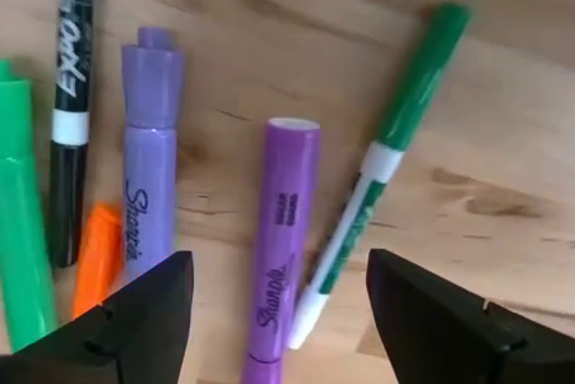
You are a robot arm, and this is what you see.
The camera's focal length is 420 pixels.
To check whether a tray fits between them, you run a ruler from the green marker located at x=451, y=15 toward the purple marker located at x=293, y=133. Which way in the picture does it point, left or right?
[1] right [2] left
2
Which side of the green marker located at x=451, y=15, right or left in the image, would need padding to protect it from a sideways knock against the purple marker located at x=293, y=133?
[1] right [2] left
2
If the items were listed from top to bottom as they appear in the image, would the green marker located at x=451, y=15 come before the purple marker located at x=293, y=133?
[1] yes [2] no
1
